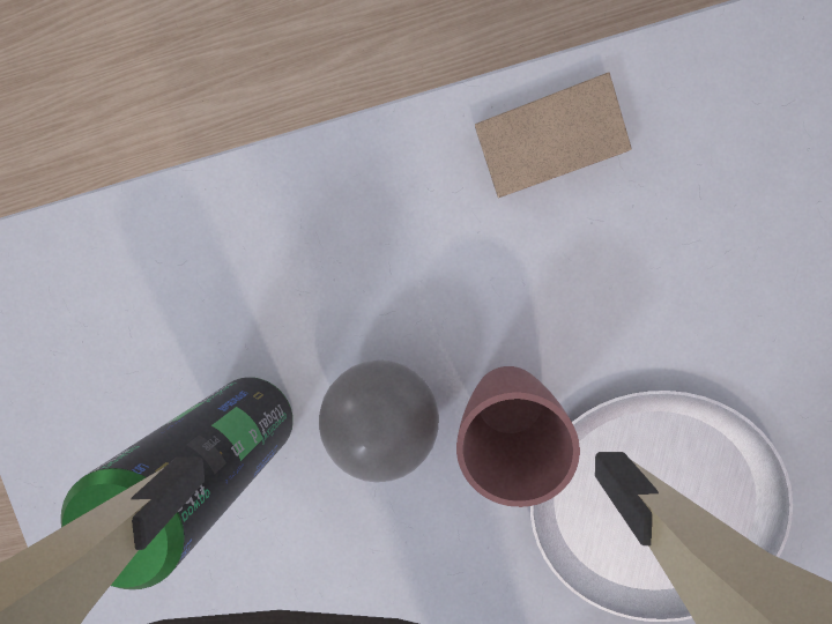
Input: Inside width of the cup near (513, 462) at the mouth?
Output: roughly 5.1cm
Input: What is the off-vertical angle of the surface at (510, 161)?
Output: roughly 90 degrees
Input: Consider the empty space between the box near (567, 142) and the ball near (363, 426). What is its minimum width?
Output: roughly 10.6cm
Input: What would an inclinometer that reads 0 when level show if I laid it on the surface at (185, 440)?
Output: roughly 90 degrees
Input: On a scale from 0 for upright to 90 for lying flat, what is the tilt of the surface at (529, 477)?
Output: roughly 4 degrees
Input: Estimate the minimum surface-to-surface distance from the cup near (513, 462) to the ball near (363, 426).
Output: roughly 1.4cm
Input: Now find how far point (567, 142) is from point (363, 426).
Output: roughly 18.1cm
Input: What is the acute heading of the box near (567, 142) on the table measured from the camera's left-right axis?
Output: roughly 20 degrees
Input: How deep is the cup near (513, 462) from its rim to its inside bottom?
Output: roughly 6.6cm
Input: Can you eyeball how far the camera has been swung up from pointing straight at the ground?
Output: roughly 12 degrees
